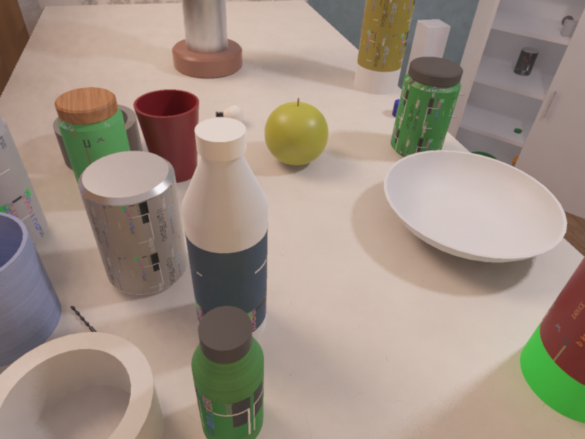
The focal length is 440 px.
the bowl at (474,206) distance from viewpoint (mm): 514
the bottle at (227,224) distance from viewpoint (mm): 273
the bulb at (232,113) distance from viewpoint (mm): 627
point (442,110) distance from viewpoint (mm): 542
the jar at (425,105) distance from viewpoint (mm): 539
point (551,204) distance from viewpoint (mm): 473
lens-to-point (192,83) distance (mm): 749
